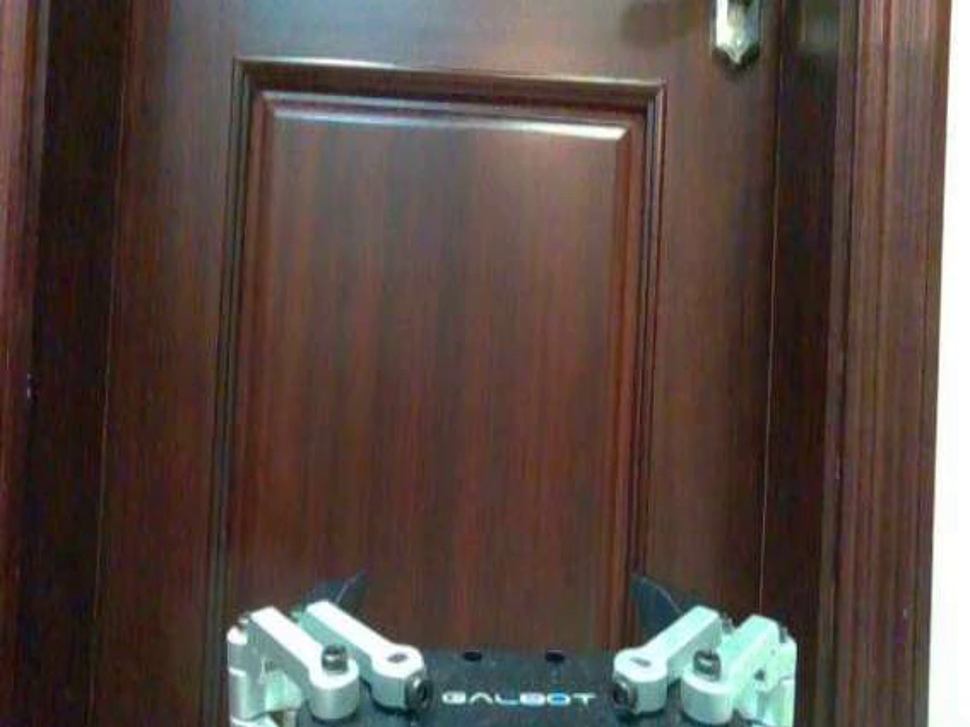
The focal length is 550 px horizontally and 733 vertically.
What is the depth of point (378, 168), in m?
0.562
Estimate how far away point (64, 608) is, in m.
0.504
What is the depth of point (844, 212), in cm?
45.8
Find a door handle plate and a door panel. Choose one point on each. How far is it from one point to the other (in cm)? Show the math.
Door handle plate: pixel (736, 26), depth ≈ 55.3 cm
Door panel: pixel (430, 346), depth ≈ 55.7 cm
Offset in the image plane ≈ 39.3 cm
Depth offset = 55.7 − 55.3 = 0.4 cm
Total distance = √(offset in the image plane² + depth offset²) = √(39.3² + 0.4²) = 39.3 cm
